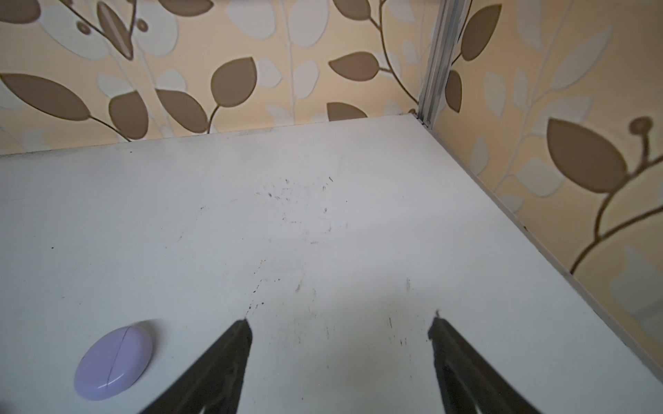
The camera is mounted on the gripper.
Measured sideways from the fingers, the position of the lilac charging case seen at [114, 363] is 17.8 cm left.
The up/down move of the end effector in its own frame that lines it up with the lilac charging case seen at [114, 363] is 10.3 cm down.
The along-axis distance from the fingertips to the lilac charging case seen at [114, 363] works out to 5.1 cm.
